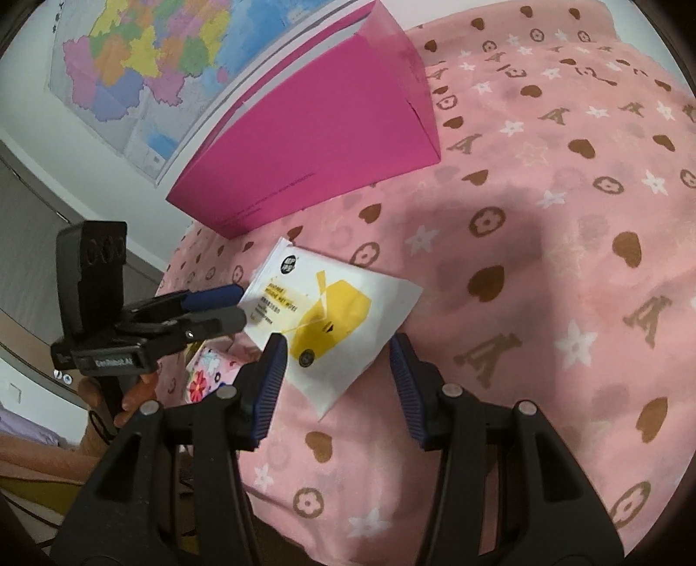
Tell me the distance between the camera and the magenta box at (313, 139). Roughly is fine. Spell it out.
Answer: seventeen centimetres
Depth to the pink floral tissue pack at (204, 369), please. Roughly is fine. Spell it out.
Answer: seventeen centimetres
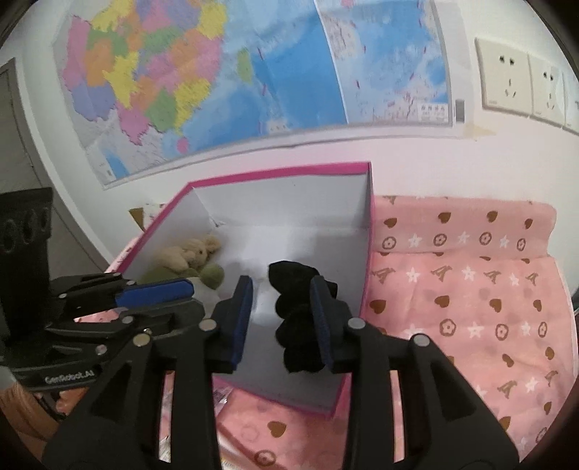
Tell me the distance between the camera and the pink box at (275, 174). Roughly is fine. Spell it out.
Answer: twenty-nine centimetres
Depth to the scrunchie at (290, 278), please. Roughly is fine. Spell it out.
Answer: eighteen centimetres
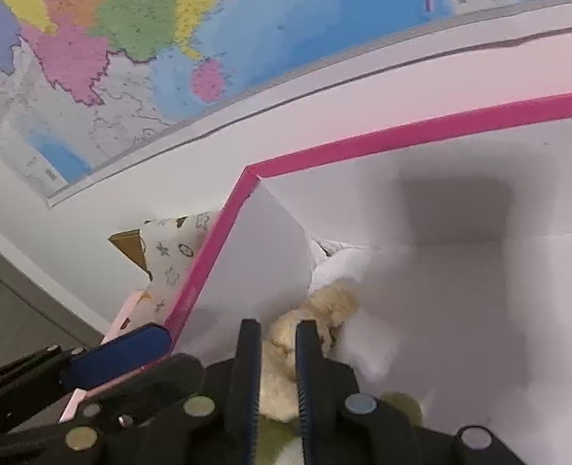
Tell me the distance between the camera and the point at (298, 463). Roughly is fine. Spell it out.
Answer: fifteen centimetres
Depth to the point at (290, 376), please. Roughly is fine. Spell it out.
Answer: nineteen centimetres
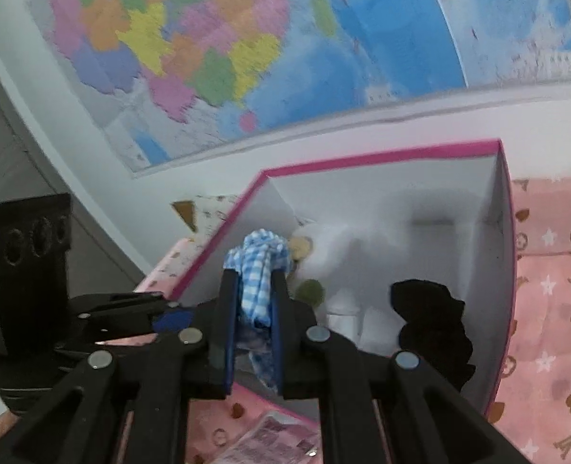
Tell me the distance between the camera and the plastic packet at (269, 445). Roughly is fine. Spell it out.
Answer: twenty centimetres
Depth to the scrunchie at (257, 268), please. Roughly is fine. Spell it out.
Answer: twelve centimetres
